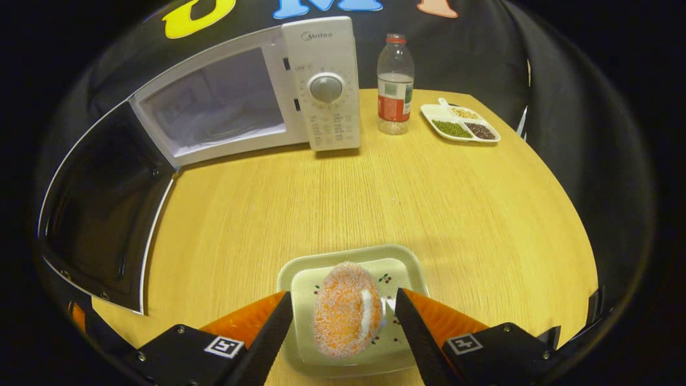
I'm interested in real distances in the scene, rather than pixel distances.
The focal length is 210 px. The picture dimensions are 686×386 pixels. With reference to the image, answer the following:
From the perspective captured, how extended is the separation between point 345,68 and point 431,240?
0.840 ft

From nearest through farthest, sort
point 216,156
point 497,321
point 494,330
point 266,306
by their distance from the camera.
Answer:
point 494,330 < point 266,306 < point 497,321 < point 216,156

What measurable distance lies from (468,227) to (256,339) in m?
0.264

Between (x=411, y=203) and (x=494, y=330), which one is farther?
(x=411, y=203)

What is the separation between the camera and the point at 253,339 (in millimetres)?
71

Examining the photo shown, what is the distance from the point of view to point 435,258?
209 millimetres

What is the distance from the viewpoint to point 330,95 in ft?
0.772

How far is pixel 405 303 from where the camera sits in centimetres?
12.4

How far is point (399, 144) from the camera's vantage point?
0.344 metres

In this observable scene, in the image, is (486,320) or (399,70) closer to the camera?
(486,320)

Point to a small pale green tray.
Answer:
(353, 260)

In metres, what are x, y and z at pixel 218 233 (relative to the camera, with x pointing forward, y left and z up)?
(0.256, 0.181, -0.063)

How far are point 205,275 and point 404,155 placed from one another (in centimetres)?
36.4

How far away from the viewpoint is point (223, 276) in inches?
8.36

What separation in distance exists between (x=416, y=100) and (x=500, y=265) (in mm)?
460

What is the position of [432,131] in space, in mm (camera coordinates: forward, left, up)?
(368, -177, 143)

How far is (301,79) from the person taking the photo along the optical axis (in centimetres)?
21.8

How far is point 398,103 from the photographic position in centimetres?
30.3

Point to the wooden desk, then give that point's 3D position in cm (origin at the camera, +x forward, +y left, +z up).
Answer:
(444, 193), at (26.9, -14.3, 0.2)
